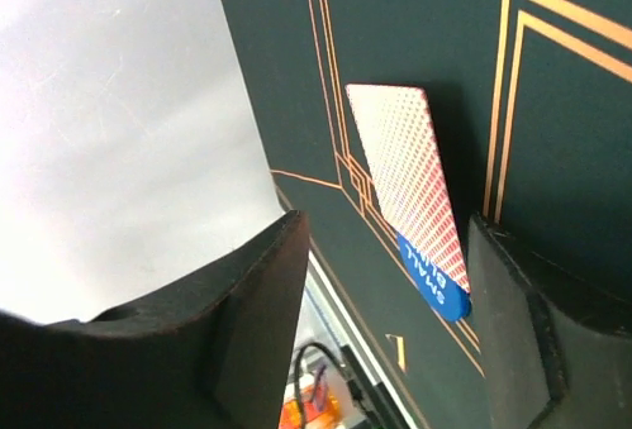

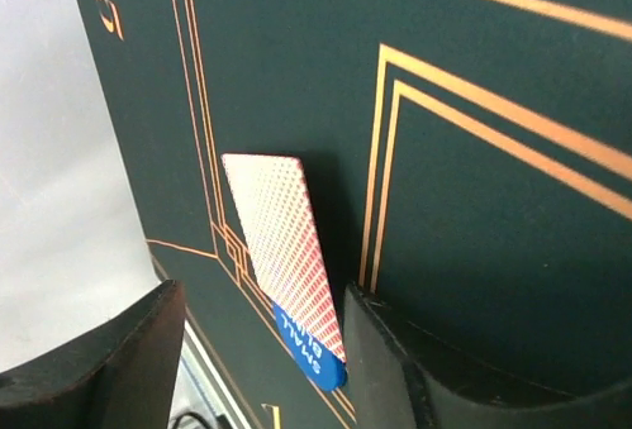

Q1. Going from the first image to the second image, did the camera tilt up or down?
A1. up

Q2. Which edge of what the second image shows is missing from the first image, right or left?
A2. right

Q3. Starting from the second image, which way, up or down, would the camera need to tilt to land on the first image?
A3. down

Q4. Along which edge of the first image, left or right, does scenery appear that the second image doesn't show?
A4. left

